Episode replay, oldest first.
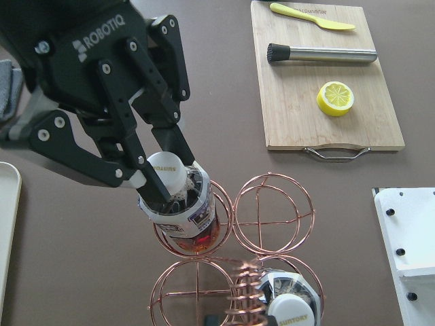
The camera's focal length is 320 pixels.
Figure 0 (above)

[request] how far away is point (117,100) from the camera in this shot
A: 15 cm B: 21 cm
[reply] A
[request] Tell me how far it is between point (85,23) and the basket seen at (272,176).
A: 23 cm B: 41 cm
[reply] B
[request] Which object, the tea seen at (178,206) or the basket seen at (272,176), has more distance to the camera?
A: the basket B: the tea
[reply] A
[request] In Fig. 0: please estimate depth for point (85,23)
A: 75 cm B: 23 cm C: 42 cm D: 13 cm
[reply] D
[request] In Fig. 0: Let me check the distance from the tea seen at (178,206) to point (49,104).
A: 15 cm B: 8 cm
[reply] A
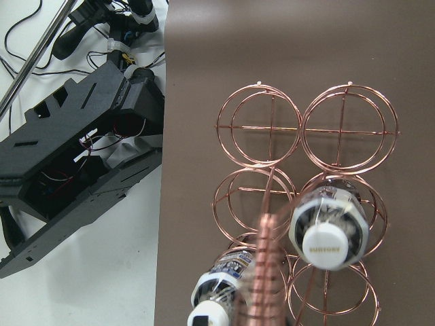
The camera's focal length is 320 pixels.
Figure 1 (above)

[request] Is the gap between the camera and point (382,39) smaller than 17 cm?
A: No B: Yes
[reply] A
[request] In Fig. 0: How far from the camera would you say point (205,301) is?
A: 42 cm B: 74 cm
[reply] A
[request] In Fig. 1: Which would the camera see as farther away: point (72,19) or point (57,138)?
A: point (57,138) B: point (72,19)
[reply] B
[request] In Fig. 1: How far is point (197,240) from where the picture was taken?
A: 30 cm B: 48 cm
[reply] B
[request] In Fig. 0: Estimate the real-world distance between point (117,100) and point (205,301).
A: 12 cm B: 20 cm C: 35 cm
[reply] C
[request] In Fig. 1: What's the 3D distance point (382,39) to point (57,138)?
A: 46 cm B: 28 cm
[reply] A
